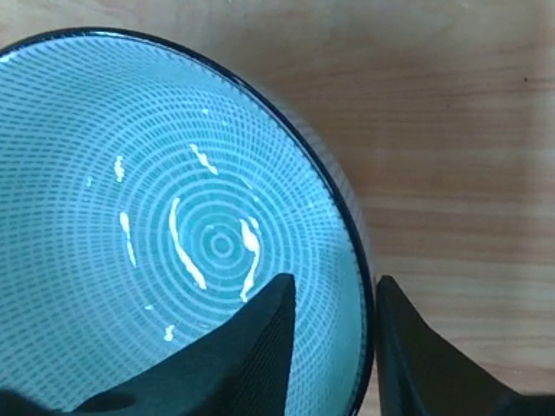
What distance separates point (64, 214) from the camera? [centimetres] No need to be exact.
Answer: 17 centimeters
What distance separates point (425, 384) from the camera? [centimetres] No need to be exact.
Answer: 8 centimeters
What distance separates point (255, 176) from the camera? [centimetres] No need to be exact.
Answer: 16 centimeters
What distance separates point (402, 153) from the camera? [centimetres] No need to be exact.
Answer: 17 centimeters
